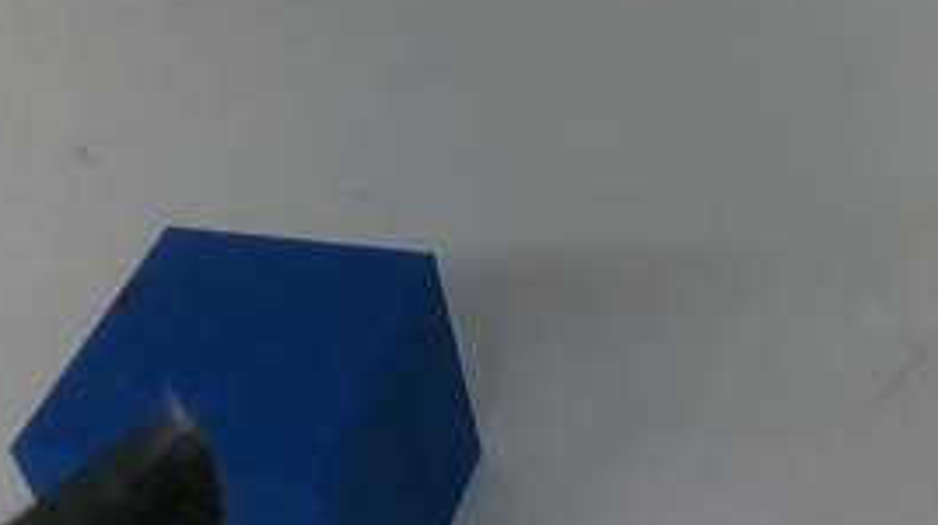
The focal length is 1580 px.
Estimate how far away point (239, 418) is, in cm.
23.1
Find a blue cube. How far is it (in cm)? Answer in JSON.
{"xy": [264, 334], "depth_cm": 24.5}
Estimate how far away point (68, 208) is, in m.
0.36
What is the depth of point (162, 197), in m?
0.36
